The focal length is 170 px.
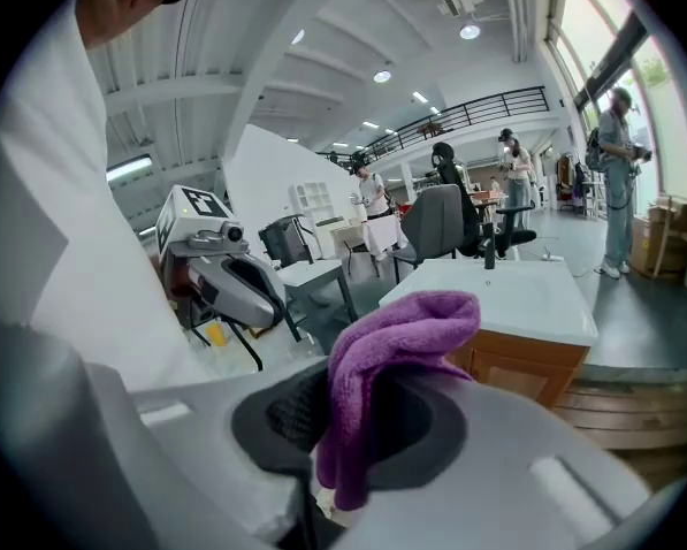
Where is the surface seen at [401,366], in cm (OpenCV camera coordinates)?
(2.7, 4.3, 7.4)

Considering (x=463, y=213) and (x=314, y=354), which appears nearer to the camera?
(x=463, y=213)

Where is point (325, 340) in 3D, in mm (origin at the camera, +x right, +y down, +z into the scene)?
(-141, 490, 1264)

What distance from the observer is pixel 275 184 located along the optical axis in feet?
11.05

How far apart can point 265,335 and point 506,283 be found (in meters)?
2.45

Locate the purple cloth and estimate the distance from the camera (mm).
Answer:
(389,353), 72 mm

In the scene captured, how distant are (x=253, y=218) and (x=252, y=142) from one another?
5.366ft

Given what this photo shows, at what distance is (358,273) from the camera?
2485 mm

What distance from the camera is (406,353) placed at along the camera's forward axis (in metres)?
0.07

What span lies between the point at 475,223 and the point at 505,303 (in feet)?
2.73

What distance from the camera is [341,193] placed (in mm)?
5016

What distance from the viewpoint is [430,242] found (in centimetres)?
95.4

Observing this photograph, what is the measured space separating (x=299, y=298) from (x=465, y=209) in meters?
1.26

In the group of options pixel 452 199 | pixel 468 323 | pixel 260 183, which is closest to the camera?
pixel 468 323

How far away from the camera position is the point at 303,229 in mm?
2881

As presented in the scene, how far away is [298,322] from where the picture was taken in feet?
6.05

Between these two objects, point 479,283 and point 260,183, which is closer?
point 479,283

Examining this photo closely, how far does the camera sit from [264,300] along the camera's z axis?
14.5 centimetres
